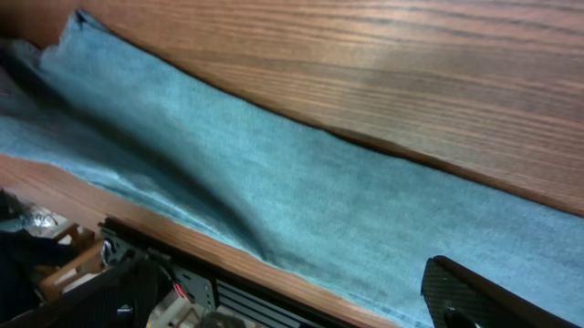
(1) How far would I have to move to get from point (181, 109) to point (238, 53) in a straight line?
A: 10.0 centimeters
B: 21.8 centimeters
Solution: A: 10.0 centimeters
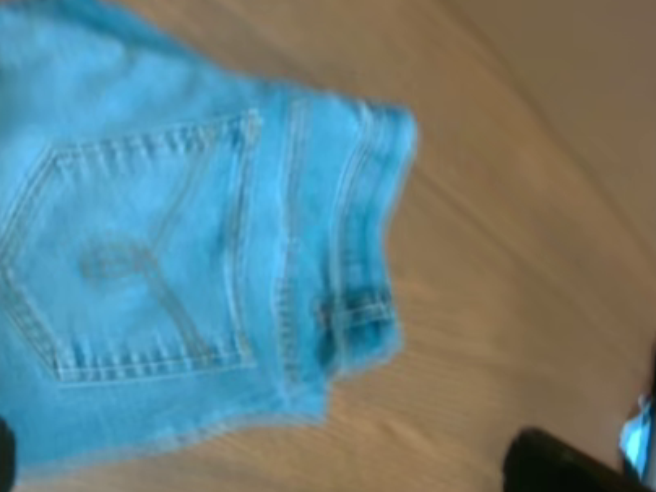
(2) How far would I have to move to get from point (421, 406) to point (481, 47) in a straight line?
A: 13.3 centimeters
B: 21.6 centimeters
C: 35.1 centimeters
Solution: C: 35.1 centimeters
